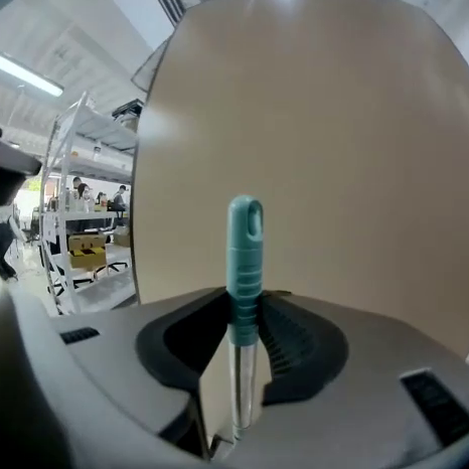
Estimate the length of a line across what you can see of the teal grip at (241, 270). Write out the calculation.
Physical size ~ 2.3 cm
Edge pixels: (226, 270), (261, 271)
Apparent size = sqrt((261 - 226)**2 + (271 - 270)**2) = 35 px
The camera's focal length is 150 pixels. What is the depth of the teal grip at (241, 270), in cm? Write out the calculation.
Depth = focal length * physical size / apparent size = 150 * 2.3 / 35 = 9.9 cm
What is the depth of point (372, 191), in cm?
15.4
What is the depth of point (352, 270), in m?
0.159
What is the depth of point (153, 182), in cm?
24.5
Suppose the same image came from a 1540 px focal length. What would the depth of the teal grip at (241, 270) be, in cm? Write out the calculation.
Depth = focal length * physical size / apparent size = 1540 * 2.3 / 35 = 101.2 cm
